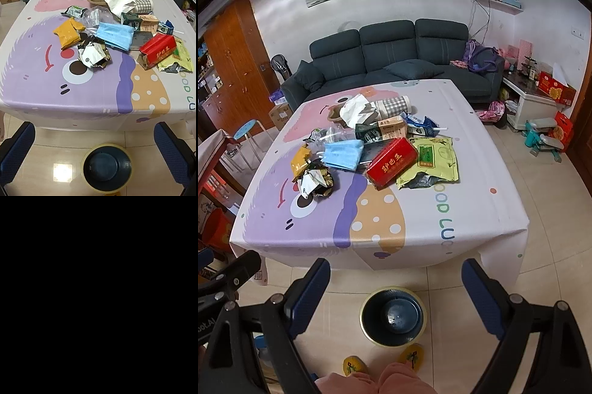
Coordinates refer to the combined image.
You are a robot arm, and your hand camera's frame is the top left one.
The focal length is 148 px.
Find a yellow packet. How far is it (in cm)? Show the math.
Position in the image: (68, 35)
Endpoints: (59, 40), (82, 24)
Size in the image = √((82 - 59)² + (40 - 24)²) = 28 px
Real size ≈ 6.9 cm
Depth = focal length × real size / size in the image = 148 × 6.9 / 28 = 36.5 cm
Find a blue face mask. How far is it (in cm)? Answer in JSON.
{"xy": [115, 35], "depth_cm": 33.6}
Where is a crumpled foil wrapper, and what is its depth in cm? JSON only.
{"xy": [93, 55], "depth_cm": 29.2}
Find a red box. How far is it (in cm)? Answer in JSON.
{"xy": [159, 48], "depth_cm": 29.4}
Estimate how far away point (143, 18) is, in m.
0.362
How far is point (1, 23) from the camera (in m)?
1.463
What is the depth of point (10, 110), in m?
0.299
